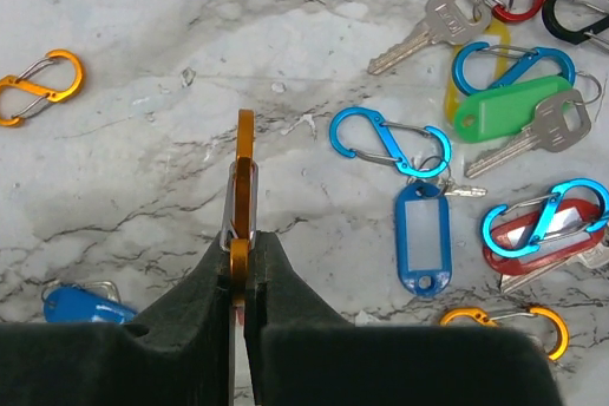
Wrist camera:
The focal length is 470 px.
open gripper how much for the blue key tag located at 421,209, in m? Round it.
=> around 0.02 metres
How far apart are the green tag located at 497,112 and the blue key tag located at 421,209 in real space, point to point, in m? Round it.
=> around 0.05 metres
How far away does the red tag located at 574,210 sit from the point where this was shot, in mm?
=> around 190 millimetres
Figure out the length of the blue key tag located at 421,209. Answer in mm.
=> around 49 millimetres
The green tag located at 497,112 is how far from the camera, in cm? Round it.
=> around 19 centimetres
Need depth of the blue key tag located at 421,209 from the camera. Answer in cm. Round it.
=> around 20 centimetres
